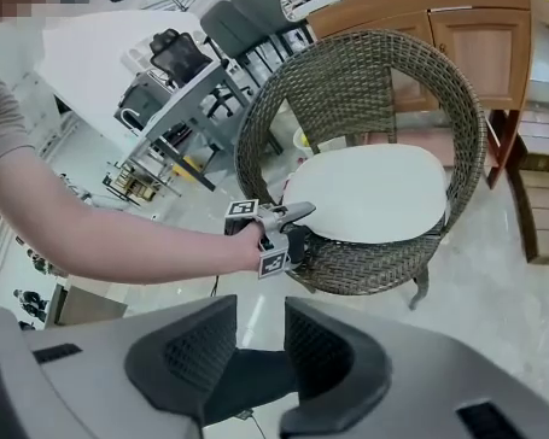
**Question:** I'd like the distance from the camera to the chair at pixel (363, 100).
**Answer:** 15.2 in.

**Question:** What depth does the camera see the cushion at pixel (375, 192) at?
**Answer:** 15.3 in.

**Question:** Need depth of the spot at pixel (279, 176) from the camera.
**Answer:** 48.3 in.

